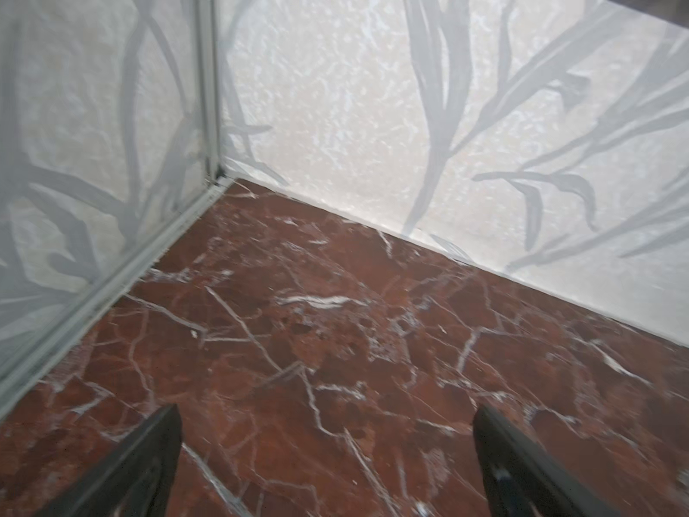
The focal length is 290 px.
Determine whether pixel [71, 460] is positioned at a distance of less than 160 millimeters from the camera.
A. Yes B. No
B
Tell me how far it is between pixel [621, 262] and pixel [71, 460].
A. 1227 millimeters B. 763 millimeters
B
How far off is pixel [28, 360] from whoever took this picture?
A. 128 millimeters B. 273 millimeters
B
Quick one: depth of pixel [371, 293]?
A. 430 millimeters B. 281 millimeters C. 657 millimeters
A
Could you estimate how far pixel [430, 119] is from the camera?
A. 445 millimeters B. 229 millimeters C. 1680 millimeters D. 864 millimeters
A
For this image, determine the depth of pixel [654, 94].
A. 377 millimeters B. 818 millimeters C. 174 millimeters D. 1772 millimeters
A
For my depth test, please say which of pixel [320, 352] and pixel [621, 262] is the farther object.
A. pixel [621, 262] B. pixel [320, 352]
A
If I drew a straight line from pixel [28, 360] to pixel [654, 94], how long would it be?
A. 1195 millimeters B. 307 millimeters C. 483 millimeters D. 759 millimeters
D
